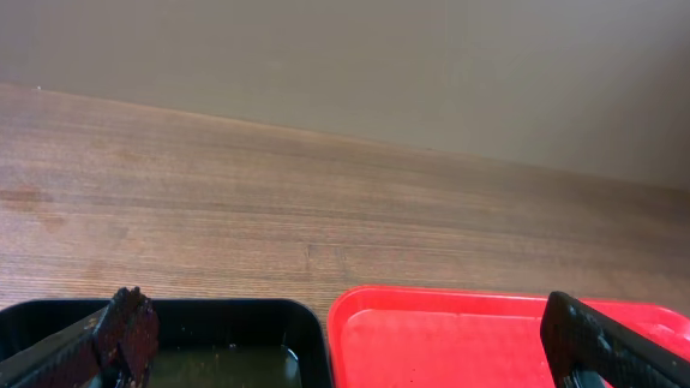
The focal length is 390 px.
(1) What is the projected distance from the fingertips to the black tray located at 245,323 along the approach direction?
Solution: About 12.1 cm along the axis.
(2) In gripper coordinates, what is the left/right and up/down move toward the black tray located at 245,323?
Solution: In the gripper's frame, pointing the fingers straight at the black tray located at 245,323 calls for a shift of 6.9 cm left and 13.3 cm down.
